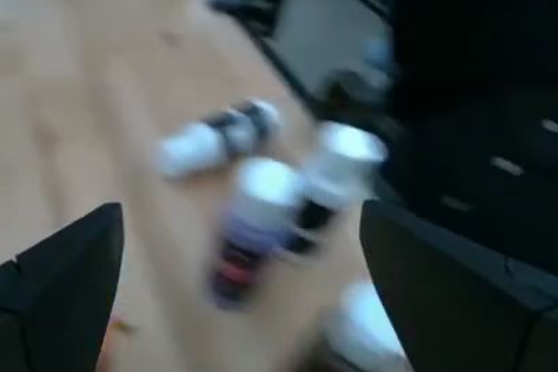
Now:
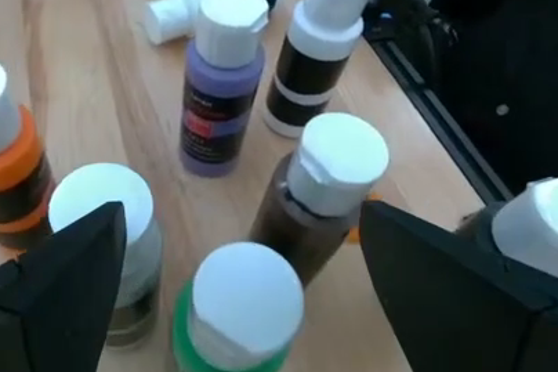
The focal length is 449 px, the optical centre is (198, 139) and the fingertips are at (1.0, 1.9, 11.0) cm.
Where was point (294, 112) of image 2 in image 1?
[303, 245]
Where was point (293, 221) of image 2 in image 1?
out of view
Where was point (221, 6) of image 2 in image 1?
[260, 182]
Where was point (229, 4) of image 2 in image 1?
[264, 181]
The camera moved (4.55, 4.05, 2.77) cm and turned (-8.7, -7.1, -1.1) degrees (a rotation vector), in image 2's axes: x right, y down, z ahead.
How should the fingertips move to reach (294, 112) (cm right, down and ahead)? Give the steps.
Match in image 1: (303, 245)
Lens distortion: small
With the camera's turn undone = (303, 245) rotated by (8.7, 7.1, 1.1) degrees = (359, 180)
Disparity in y = 180 - 112 = 68 px
Pixels from centre = 180 - 139 = 41 px
Depth = (focal length × move down - pixels from centre × move ahead) / disparity = (449 × 4.05 - 41 × 2.77) / 68 = (1818.45 - 113.57) / 68 = 1704.88 / 68 = 25.1 cm
Right of the camera = (x - centre x) × depth / focal length = (294 - 198) × 25.1 / 449 = 5.4 cm
Down from the camera = (y - centre y) × depth / focal length = (112 - 139) × 25.1 / 449 = -1.5 cm
From the fingertips = (right, down, depth) - fingertips = (5.4, -1.5, 25.1) - (1.0, 1.9, 11.0) = (4.4, -3.4, 14.1) cm
If I closed now, would that point be between the fingertips? no
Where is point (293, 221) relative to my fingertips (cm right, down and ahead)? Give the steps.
Match in image 1: out of view, so can't triangulate
Depth ≈ 14.6 cm
Right of the camera = (x - centre x) × depth / focal length = (293 - 198) × 14.6 / 449 = 3.1 cm
Down from the camera = (y - centre y) × depth / focal length = (221 - 139) × 14.6 / 449 = 2.7 cm
From the fingertips = (right, down, depth) - fingertips = (3.1, 2.7, 14.6) - (1.0, 1.9, 11.0) = (2.1, 0.8, 3.6) cm
If I closed now, would that point be between the fingertips? no
